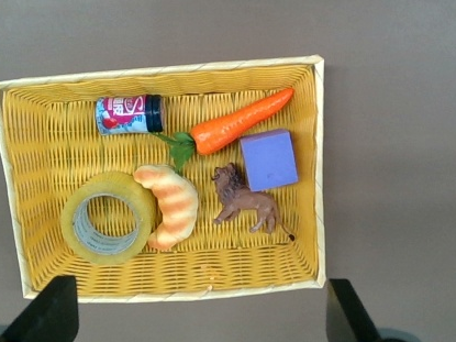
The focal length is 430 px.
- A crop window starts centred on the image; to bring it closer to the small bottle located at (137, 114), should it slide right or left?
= left
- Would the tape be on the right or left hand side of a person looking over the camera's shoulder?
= left
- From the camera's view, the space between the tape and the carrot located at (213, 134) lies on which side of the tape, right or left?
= right
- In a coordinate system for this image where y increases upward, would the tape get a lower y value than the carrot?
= yes
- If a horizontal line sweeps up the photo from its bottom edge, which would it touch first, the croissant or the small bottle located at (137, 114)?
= the croissant
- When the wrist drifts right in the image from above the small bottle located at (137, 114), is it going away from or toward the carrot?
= toward
